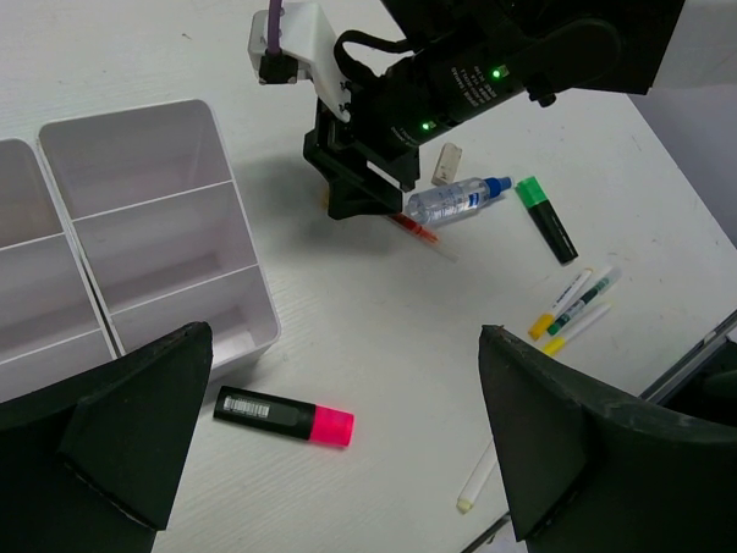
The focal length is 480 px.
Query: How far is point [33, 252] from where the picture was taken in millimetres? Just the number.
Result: 251
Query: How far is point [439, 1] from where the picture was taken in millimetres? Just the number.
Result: 271
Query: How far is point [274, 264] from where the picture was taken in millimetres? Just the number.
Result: 412
